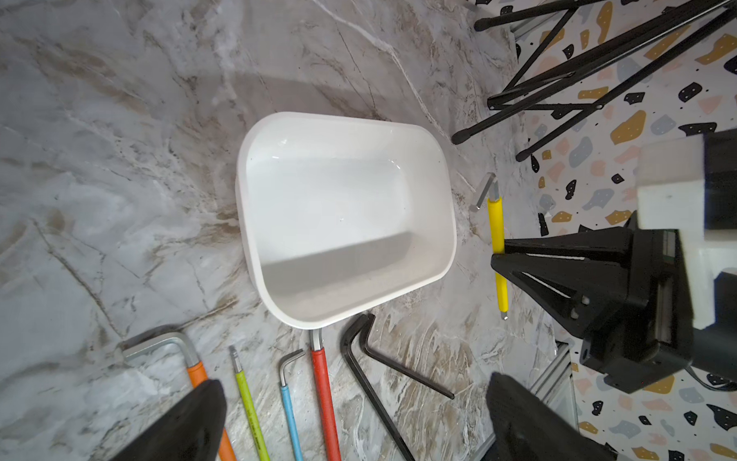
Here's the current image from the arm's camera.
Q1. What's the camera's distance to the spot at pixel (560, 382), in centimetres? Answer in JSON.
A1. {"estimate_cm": 67.2}

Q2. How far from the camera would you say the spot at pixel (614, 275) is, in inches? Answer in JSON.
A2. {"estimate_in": 6.9}

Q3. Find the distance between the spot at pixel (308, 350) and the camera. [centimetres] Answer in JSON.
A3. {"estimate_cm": 27.9}

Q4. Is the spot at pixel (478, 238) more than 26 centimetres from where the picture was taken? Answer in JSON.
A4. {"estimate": true}

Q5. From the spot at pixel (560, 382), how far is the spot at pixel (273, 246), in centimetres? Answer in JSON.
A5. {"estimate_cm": 75.8}

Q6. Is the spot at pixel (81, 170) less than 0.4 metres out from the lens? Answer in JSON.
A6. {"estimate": true}

